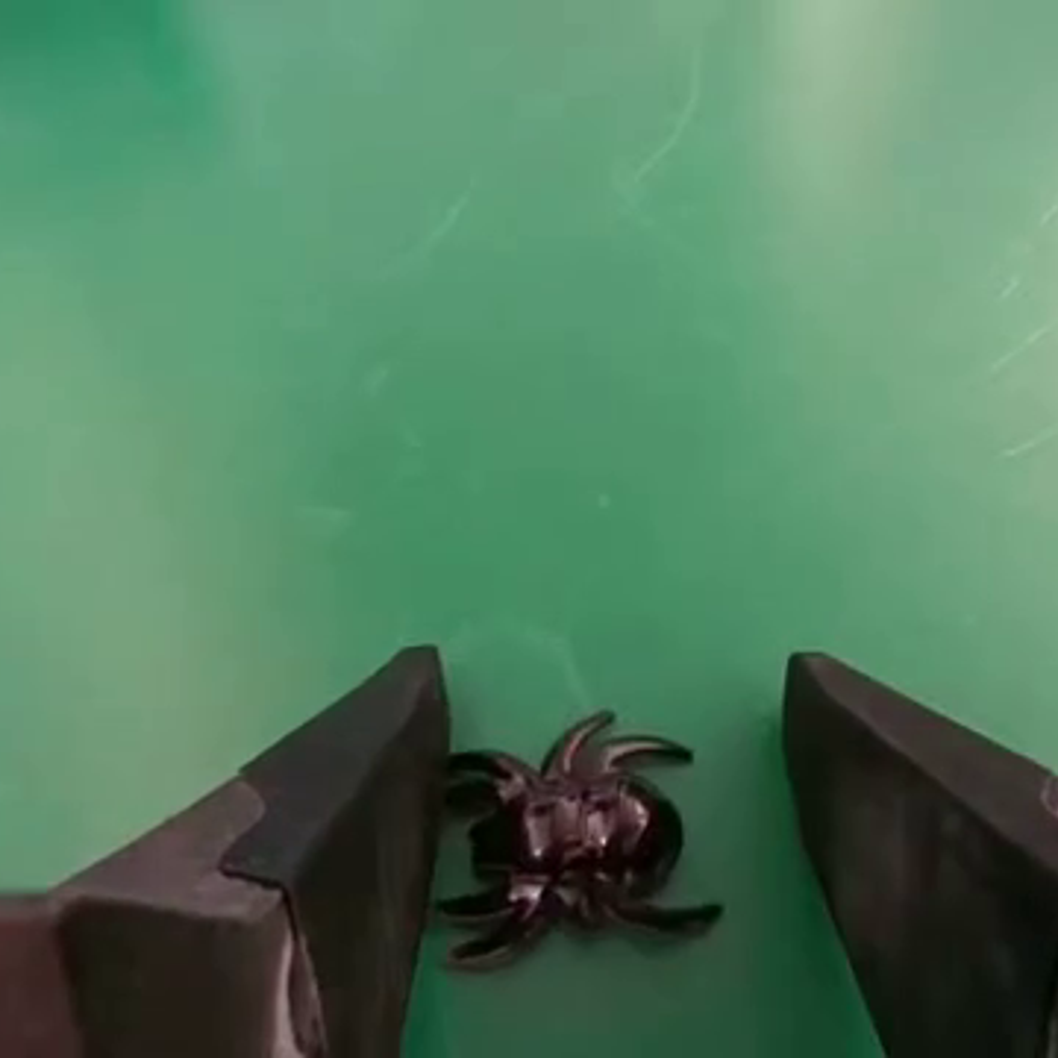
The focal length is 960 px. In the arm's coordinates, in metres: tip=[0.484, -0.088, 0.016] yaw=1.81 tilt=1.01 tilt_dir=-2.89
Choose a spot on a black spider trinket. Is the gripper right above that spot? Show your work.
Black spider trinket: at (574, 847)
Where the gripper would land: (614, 704)
Offset right in the image ~ -0.005 m
Offset up in the image ~ -0.016 m
Image right, in the arm's axes = (cos(yaw), sin(yaw)) = (cos(1.81), sin(1.81)) = (-0.237, 0.972)
Image up, in the arm's axes = (-sin(yaw), cos(yaw)) = (-0.972, -0.237)
Move = offset right * image right + offset up * image up = -0.005 * (-0.237, 0.972) + (-0.016) * (-0.972, -0.237) = (0.017, -0.001) m
Goal = tip + move = (0.484, -0.088) + (0.017, -0.001) = (0.501, -0.089) m
Distance to move = sqrt(0.017**2 + (-0.001)**2) = 0.017 m
Lined up (within 0.02 m)? 0.017 < 0.02, so yes
